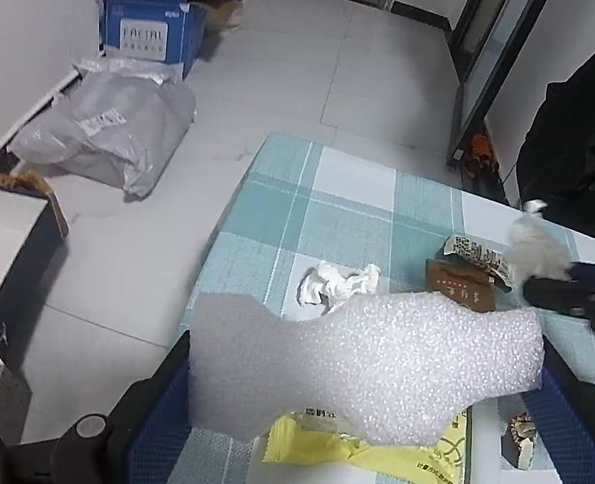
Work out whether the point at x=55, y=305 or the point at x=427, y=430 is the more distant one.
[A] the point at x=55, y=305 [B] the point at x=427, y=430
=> [A]
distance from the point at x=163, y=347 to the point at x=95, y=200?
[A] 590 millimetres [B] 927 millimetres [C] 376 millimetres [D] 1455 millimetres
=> [C]
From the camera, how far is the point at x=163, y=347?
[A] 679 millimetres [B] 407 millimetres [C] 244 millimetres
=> [A]
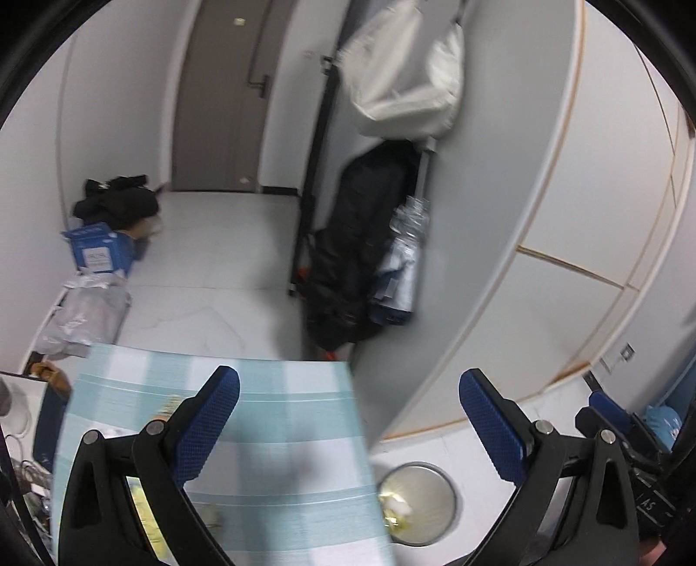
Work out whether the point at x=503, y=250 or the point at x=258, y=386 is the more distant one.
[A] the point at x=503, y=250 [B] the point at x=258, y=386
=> [B]
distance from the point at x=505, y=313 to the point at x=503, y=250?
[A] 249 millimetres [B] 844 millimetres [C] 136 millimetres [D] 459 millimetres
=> [C]
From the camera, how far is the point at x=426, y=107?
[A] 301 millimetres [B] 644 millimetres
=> [A]
